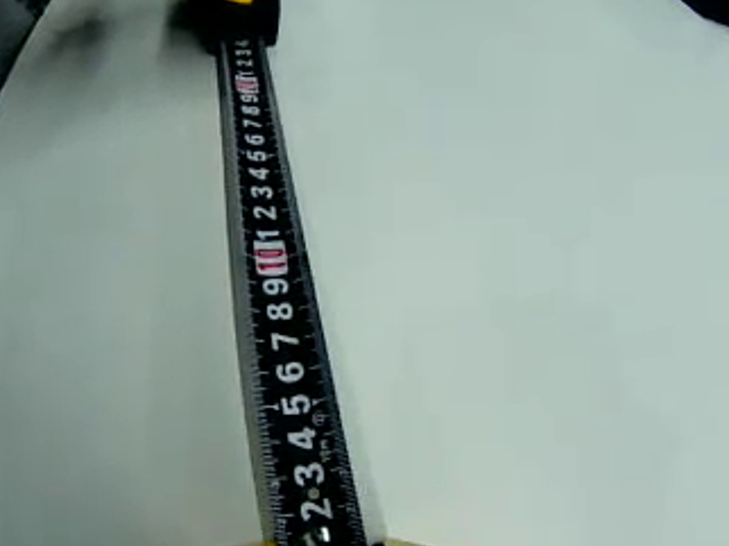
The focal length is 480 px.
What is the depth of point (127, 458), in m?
0.138
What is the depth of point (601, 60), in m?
0.229
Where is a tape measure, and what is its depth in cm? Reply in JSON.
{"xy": [293, 420], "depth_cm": 12.9}
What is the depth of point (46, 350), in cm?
15.5
